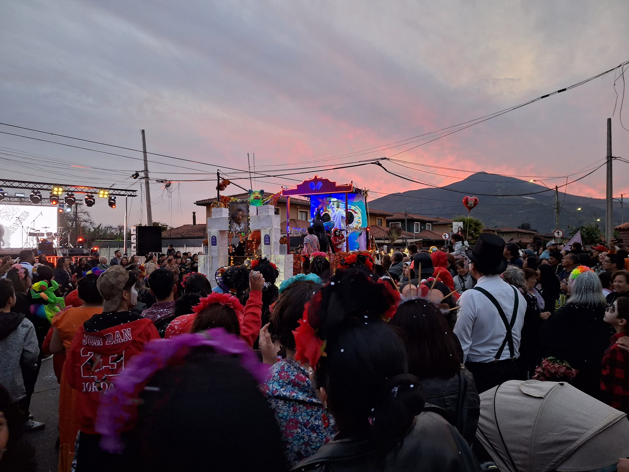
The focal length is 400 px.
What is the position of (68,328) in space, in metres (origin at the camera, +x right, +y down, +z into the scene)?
(-1.89, 0.71, 3.11)

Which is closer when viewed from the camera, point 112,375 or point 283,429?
point 283,429

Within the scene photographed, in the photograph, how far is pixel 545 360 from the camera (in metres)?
3.53

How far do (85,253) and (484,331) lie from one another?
26768mm

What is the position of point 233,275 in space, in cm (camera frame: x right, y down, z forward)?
(-92, 45, 458)

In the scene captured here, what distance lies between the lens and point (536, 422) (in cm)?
193

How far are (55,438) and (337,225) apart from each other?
17.3m

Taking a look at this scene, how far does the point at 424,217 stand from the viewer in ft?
186

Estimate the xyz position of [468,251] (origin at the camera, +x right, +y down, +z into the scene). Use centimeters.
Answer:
(136, 13, 358)

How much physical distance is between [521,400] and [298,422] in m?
1.14

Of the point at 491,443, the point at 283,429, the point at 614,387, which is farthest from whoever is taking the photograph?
the point at 614,387

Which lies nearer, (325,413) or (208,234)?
(325,413)

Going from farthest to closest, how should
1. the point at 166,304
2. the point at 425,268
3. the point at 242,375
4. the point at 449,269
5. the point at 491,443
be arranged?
1. the point at 449,269
2. the point at 425,268
3. the point at 166,304
4. the point at 491,443
5. the point at 242,375

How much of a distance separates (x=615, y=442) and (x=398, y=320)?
42.5 inches

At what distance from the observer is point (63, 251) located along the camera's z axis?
79.1 ft

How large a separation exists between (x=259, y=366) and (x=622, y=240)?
14326 millimetres

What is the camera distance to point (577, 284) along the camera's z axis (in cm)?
359

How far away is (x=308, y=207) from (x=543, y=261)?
35.1 m

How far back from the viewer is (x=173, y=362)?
3.96 feet

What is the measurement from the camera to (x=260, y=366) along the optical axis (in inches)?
49.6

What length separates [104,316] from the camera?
97.0 inches

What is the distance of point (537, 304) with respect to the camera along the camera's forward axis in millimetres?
5105

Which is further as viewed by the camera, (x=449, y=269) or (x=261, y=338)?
(x=449, y=269)
